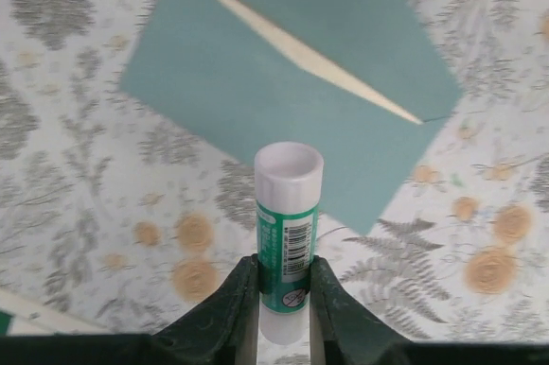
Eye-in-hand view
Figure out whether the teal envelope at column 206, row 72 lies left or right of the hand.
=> left
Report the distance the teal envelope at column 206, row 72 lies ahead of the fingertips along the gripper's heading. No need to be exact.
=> roughly 19 cm
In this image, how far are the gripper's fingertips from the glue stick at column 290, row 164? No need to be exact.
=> roughly 5 cm
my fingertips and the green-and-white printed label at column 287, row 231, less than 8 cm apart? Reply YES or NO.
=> YES
